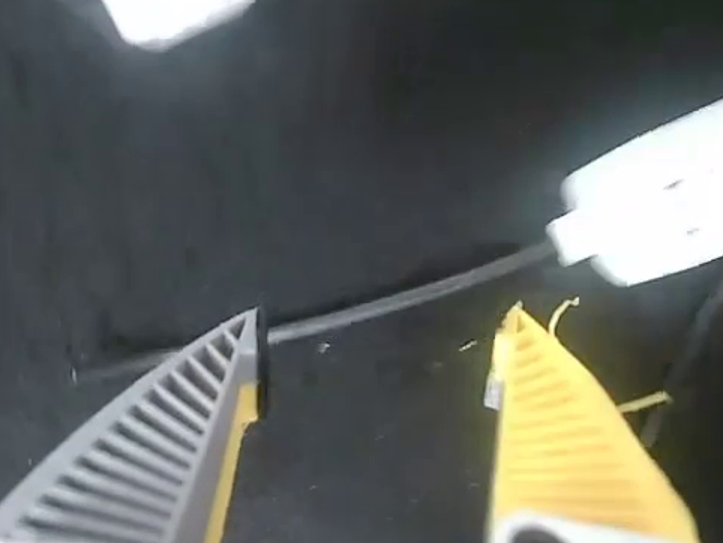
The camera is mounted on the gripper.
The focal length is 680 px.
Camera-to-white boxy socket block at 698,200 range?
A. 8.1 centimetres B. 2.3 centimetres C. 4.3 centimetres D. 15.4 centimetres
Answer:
D
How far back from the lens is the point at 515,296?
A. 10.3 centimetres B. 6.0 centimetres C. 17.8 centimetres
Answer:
C
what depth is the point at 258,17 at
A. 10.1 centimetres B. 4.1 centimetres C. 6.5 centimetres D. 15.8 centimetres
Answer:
D
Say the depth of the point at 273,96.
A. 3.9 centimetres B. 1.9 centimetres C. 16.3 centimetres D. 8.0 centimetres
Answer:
C
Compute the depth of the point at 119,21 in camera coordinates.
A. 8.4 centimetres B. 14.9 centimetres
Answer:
B
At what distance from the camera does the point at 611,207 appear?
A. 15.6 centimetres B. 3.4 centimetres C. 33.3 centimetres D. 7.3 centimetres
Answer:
A
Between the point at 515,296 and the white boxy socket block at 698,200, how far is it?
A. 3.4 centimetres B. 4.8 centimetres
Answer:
B
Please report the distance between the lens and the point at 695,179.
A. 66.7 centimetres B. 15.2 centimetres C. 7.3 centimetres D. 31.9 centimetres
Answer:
B
